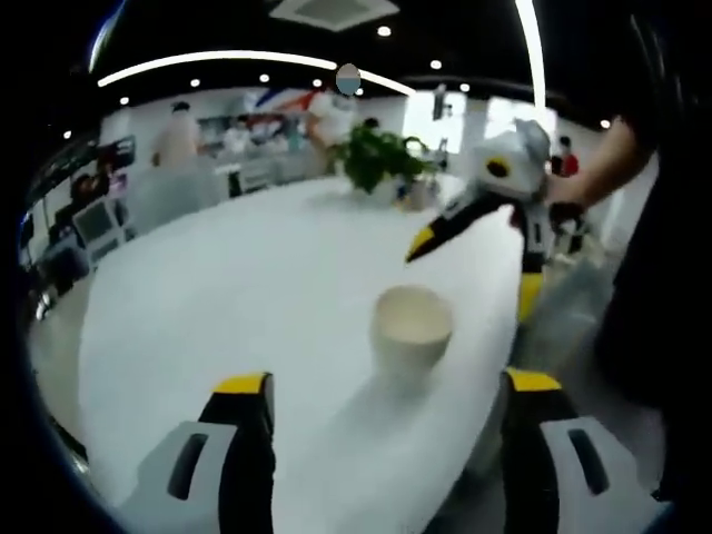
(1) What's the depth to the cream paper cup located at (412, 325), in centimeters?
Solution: Close to 19.6 cm.
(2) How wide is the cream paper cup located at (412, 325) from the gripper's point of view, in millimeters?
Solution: Probably around 65 mm.
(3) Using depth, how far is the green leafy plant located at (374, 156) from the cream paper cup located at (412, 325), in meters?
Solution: Estimated: 0.655 m.
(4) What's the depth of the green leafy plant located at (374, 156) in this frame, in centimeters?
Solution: The green leafy plant located at (374, 156) sits about 69.6 cm away.
